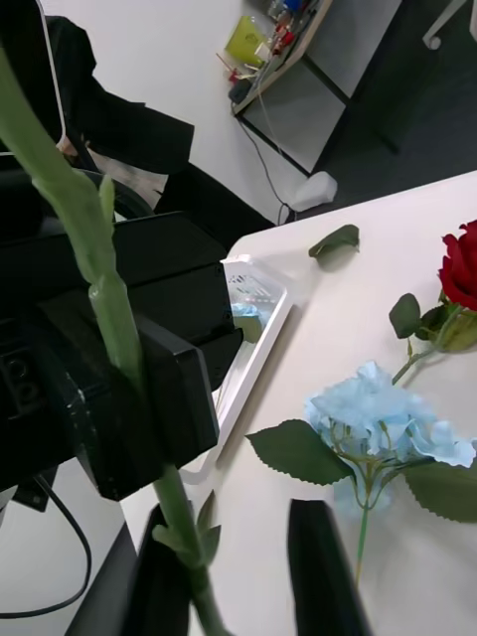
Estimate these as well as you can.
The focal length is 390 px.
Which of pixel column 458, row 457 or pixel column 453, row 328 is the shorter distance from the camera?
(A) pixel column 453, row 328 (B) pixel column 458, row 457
(B) pixel column 458, row 457
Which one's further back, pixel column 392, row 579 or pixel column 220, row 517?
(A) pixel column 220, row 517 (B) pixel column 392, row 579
(A) pixel column 220, row 517
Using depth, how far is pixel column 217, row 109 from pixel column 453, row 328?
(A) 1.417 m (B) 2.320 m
(B) 2.320 m
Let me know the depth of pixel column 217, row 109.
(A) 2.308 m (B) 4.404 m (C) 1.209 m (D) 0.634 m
(A) 2.308 m
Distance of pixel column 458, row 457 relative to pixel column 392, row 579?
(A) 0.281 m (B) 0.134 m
(B) 0.134 m
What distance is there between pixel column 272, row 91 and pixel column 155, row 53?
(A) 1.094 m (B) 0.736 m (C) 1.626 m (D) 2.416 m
(B) 0.736 m
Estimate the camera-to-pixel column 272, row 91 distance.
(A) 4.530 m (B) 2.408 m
(B) 2.408 m
